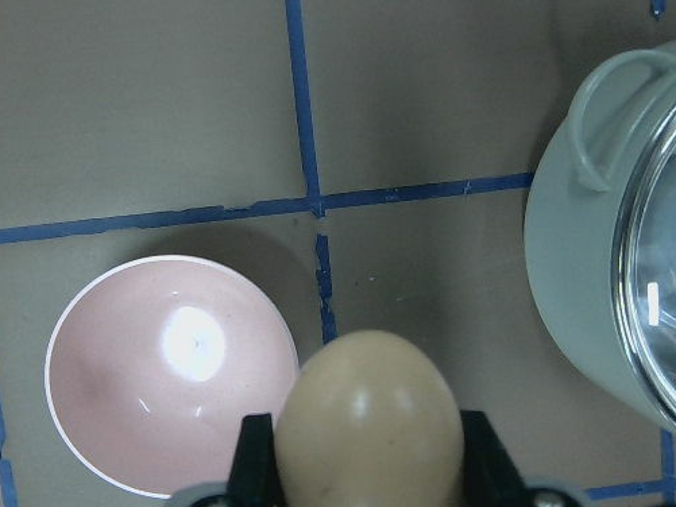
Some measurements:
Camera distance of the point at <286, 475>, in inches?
5.6 inches
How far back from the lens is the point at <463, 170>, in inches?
16.8 inches
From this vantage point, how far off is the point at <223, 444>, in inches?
16.4 inches
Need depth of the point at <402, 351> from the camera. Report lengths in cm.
15.4 centimetres
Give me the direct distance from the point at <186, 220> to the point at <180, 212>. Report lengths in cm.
0.7 centimetres
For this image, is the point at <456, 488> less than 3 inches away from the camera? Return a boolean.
false
